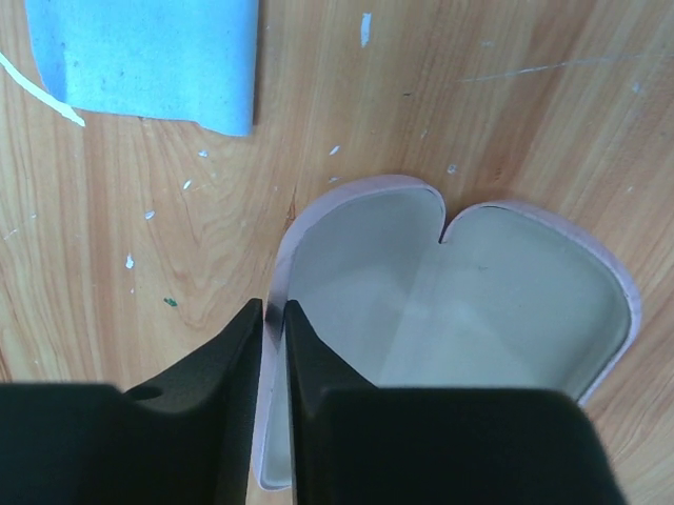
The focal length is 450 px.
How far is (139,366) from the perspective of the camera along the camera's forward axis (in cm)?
21.6

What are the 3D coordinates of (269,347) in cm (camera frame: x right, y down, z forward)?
(-2.4, 3.4, 15.9)

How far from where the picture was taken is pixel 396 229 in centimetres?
16.4

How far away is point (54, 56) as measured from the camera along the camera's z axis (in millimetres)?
130

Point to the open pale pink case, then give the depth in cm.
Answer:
(459, 285), 18.3 cm

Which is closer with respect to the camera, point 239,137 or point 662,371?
point 239,137

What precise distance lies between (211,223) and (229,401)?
0.332ft

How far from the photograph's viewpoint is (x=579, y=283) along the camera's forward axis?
0.18 metres

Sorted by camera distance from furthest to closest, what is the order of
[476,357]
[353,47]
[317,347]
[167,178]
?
[476,357], [167,178], [353,47], [317,347]

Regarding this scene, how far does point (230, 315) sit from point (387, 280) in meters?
0.07

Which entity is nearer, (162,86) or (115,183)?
(162,86)

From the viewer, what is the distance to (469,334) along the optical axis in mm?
198

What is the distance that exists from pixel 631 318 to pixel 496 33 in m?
0.12

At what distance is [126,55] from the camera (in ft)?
0.43

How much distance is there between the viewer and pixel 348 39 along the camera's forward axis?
5.25 inches

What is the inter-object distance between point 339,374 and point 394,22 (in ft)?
0.33

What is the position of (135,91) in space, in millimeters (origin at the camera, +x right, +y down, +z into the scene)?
(-65, -52, 138)

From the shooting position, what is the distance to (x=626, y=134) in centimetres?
15.2
